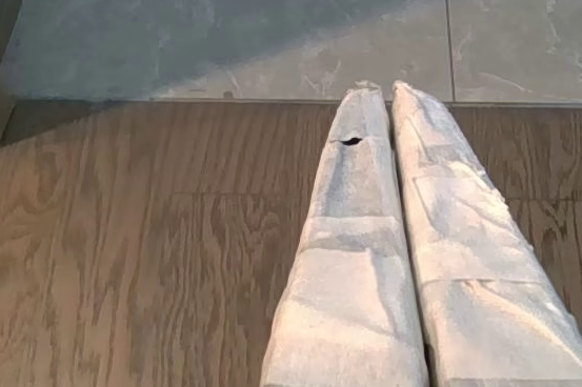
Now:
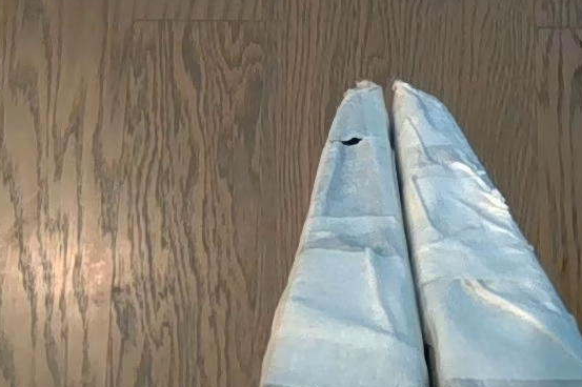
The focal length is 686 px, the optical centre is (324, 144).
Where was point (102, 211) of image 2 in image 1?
[131, 354]
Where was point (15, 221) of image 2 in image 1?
[51, 362]
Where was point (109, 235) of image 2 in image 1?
[135, 375]
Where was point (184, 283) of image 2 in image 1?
out of view
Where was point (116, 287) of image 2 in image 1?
out of view
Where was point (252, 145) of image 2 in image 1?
[266, 296]
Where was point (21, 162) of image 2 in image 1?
[64, 309]
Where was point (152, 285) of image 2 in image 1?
out of view
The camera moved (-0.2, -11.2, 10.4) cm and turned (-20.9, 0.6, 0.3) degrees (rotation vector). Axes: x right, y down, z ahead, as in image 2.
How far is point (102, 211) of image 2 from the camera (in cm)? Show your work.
Match in image 1: (131, 354)
Lens distortion: small
Corrected for the turn = (131, 354) rotated by (20.9, -0.6, -0.3) degrees = (132, 99)
Parallax in y = 99 - 211 = -112 px
Pixels from centre = 99 - 144 = -45 px
Depth = (focal length * move down - pixels from centre * move ahead) / parallax = (686 * (-11.2) - (-45) * 10.4) / (-112) = (-7683.2 - (-468)) / (-112) = -7215.2 / (-112) = 64.4 cm
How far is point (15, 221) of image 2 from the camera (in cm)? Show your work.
Match in image 1: (51, 362)
Lens distortion: small
Corrected for the turn = (51, 362) rotated by (20.9, -0.6, -0.3) degrees = (56, 107)
Parallax in y = 107 - 221 = -114 px
Pixels from centre = 107 - 144 = -37 px
Depth = (focal length * move down - pixels from centre * move ahead) / parallax = (686 * (-11.2) - (-37) * 10.4) / (-114) = (-7683.2 - (-384.8)) / (-114) = -7298.4 / (-114) = 64.0 cm
